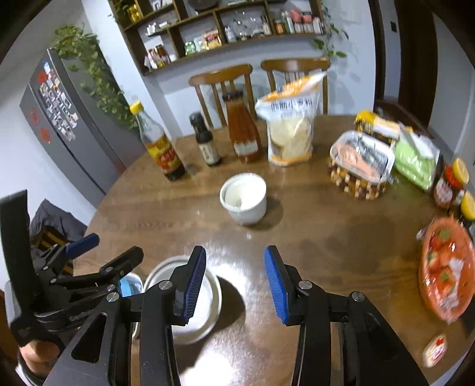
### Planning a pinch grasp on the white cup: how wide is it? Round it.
8 cm or so.

